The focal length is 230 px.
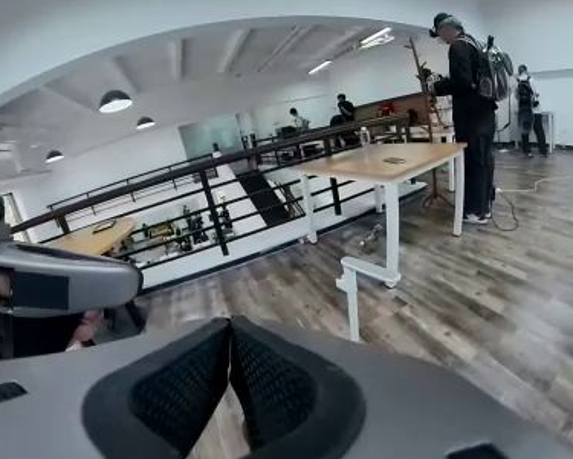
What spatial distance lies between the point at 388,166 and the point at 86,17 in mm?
2508

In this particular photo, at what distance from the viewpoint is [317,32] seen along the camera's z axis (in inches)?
176.89

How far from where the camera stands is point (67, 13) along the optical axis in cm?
81.1

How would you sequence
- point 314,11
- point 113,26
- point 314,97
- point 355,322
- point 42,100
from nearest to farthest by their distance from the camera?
point 355,322
point 113,26
point 314,11
point 42,100
point 314,97

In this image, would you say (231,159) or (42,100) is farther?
(42,100)

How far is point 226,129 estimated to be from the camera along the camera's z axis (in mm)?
6348

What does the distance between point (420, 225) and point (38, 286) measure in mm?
2547

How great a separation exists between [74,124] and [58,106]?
85.3 centimetres

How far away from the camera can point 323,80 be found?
633.8cm

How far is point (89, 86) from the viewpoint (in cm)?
336.6

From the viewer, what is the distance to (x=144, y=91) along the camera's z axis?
4.825 metres

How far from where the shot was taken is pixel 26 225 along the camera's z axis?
4.105 ft

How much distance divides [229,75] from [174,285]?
6.269 m

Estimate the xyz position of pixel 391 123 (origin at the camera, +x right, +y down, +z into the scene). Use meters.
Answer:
(1.331, -1.242, 2.636)

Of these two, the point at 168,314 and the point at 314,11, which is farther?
the point at 314,11

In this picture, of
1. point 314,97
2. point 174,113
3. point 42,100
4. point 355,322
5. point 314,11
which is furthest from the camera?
point 314,97

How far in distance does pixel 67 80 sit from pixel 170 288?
15.748ft

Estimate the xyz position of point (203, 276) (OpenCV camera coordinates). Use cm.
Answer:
(-73.6, 44.0, 201.5)

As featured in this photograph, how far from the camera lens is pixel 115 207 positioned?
5558 millimetres

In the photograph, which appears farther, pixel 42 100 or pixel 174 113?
pixel 174 113

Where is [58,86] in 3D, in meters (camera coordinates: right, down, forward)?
(-4.439, -2.845, 2.671)

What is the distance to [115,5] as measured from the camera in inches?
38.78

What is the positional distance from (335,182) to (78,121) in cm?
671.4
